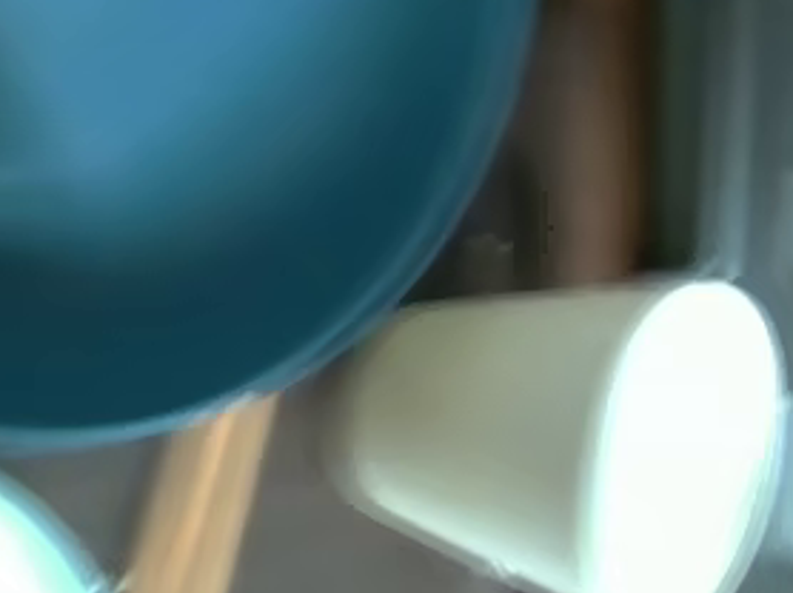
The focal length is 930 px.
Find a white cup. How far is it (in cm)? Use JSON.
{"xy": [557, 437], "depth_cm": 18.4}
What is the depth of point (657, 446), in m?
0.184
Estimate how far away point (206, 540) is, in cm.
22.0
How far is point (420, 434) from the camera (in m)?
0.223
